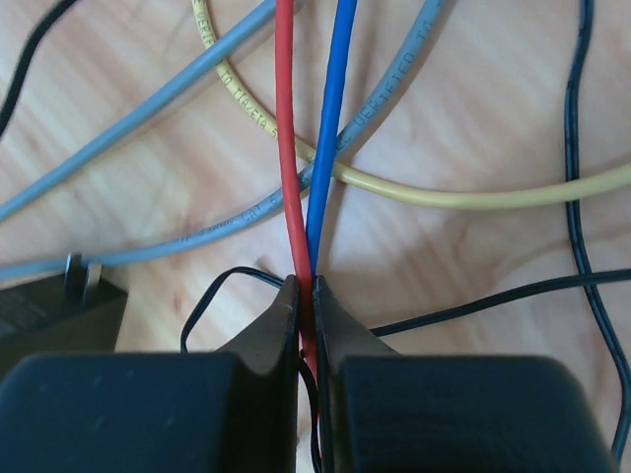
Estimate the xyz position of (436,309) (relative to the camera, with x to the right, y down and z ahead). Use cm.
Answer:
(4.6, 2.7, 13.9)

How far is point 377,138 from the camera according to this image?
0.451ft

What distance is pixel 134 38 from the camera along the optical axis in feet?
0.543

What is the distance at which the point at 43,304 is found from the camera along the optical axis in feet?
0.525

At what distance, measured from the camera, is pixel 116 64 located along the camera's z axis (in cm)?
17.1

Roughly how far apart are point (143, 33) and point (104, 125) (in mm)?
46

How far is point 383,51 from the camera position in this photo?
133 millimetres

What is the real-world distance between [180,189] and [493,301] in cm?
13.3

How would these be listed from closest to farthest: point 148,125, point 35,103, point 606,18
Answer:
point 606,18, point 148,125, point 35,103

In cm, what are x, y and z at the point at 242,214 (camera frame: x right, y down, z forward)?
(-2.8, -0.8, 15.6)

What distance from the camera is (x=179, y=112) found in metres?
0.163

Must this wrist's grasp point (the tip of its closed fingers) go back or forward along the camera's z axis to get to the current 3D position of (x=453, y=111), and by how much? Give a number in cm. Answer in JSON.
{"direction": "back", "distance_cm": 2.1}

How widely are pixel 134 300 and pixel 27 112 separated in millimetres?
111

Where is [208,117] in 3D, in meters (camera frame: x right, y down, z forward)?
(-0.043, -0.049, 0.159)

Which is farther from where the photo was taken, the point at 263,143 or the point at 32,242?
the point at 32,242

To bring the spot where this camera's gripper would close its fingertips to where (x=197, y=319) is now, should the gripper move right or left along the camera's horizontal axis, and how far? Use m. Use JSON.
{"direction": "left", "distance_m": 0.051}

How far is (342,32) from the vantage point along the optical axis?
12.3 cm

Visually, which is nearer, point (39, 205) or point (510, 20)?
point (510, 20)

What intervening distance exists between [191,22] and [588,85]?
0.478 ft

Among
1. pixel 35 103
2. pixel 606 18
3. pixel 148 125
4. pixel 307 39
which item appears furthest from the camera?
pixel 35 103

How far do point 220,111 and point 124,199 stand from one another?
65mm

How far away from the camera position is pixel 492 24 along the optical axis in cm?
12.0

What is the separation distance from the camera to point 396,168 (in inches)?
5.39

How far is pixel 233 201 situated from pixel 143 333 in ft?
0.277

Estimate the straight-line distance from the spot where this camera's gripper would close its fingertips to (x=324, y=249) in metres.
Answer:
0.016

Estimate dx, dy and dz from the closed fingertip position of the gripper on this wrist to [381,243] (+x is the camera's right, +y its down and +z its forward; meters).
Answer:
(0.027, -0.017, -0.007)

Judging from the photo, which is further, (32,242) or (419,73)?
(32,242)
